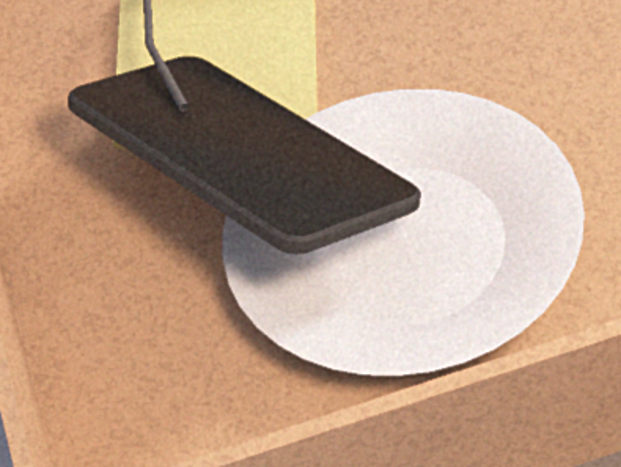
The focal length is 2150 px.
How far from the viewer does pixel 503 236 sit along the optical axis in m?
0.884

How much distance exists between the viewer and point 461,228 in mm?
890

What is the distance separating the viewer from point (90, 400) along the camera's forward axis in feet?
2.851

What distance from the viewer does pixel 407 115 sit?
0.919m

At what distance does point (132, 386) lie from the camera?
870 mm

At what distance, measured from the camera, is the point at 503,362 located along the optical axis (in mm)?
763

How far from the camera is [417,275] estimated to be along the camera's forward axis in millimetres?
878
